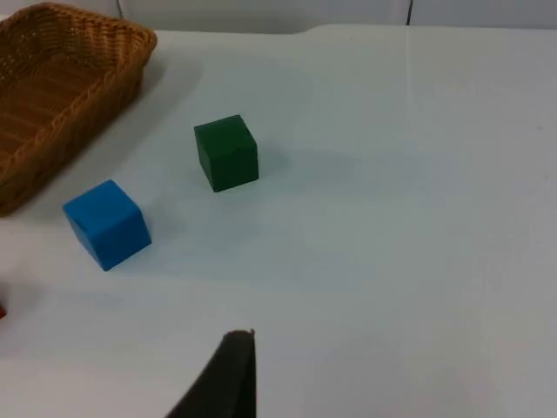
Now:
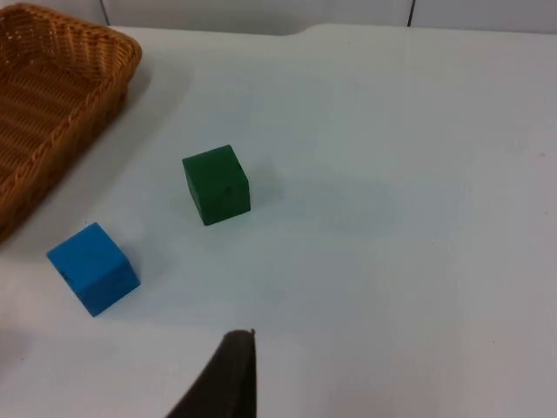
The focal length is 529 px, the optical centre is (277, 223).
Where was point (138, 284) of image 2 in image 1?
[149, 242]
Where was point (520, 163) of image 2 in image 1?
[519, 136]
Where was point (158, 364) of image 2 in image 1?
[168, 312]
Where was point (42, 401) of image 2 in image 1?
[52, 345]
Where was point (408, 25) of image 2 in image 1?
[407, 24]
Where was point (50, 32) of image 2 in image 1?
[72, 28]
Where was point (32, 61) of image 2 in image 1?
[54, 57]
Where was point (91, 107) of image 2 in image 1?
[109, 83]
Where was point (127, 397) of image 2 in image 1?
[136, 341]
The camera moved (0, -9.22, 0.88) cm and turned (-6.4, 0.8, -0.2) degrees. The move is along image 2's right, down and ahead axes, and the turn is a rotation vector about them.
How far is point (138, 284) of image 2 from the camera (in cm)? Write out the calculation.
Match in image 1: (149, 242)
Lens distortion: small
With the camera's turn undone = (149, 242) rotated by (6.4, -0.8, 0.2) degrees = (141, 182)
Disparity in y = 182 − 284 = -102 px
Pixels from centre = 182 − 223 = -41 px
Depth = (focal length × move down − pixels from centre × move ahead) / disparity = (529 × (-9.22) − (-41) × 0.88) / (-102) = (-4877.38 − (-36.08)) / (-102) = -4841.3 / (-102) = 47.5 cm
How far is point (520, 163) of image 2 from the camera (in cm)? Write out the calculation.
Match in image 1: (519, 136)
Lens distortion: small
With the camera's turn undone = (519, 136) rotated by (6.4, -0.8, 0.2) degrees = (516, 76)
Disparity in y = 76 − 163 = -87 px
Pixels from centre = 76 − 223 = -147 px
Depth = (focal length × move down − pixels from centre × move ahead) / disparity = (529 × (-9.22) − (-147) × 0.88) / (-87) = (-4877.38 − (-129.36)) / (-87) = -4748.02 / (-87) = 54.6 cm
